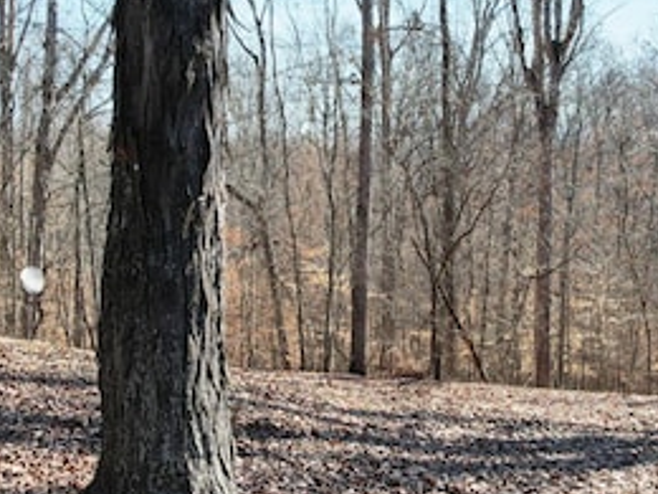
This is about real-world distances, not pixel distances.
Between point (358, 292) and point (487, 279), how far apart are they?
8.69 meters

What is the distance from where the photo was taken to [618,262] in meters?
19.4

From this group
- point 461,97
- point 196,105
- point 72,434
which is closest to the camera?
point 196,105

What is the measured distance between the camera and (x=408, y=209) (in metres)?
17.6

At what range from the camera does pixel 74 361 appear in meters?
8.30

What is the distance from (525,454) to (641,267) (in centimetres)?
1364

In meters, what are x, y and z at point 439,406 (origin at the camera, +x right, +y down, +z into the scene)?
(1.00, 1.43, 8.09)

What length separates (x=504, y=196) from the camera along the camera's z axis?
17505 mm

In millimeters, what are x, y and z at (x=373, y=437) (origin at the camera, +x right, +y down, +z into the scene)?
(319, 1338, 6399)

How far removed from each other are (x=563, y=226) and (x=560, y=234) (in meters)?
0.17

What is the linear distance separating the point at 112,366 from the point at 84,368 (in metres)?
4.77

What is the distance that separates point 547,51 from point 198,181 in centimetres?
992

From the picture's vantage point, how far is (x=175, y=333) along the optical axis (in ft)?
10.6

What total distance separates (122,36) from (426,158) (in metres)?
11.2

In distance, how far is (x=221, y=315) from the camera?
3393 mm

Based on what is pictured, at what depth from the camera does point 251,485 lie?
15.7 feet

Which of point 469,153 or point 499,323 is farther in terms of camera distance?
point 499,323

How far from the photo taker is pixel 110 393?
333cm

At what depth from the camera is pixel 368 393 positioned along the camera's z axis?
8.66m

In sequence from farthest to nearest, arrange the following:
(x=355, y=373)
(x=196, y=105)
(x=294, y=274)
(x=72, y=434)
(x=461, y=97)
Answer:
(x=294, y=274)
(x=461, y=97)
(x=355, y=373)
(x=72, y=434)
(x=196, y=105)

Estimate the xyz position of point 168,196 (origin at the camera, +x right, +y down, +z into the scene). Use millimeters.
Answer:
(-572, -185, 3166)

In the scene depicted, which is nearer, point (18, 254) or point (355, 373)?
point (355, 373)

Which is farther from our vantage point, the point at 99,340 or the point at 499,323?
the point at 499,323
